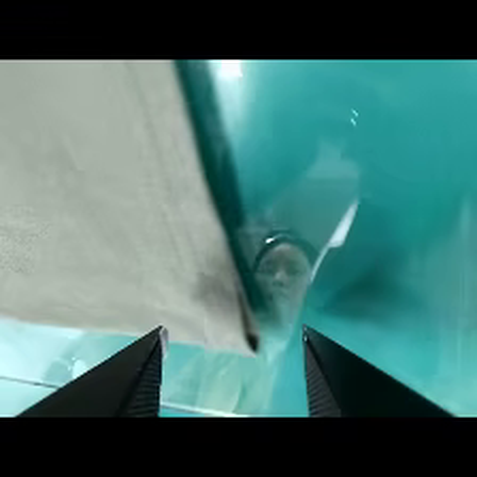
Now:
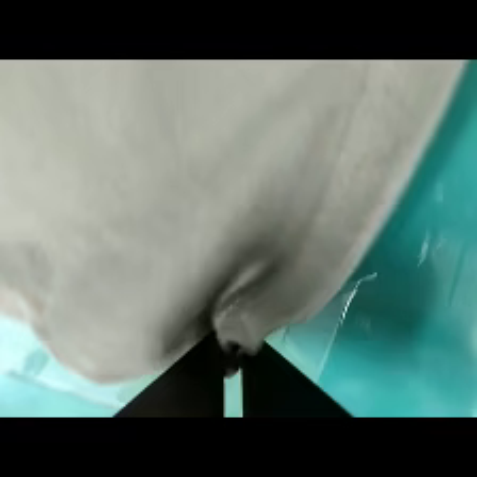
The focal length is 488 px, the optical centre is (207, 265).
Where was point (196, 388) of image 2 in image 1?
on the gripper
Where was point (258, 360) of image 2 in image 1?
on the gripper
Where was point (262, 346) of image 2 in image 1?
on the gripper
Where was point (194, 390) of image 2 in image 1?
on the gripper
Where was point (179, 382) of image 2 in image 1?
on the gripper
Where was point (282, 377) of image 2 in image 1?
on the gripper
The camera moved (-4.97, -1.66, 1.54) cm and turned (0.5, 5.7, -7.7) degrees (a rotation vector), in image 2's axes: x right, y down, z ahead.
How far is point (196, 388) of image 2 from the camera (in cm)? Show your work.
Match in image 1: it moves with the camera, so can't triangulate
Estimated depth ~ 11.7 cm
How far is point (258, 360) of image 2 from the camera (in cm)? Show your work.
Match in image 1: it moves with the camera, so can't triangulate
Estimated depth ~ 13.3 cm
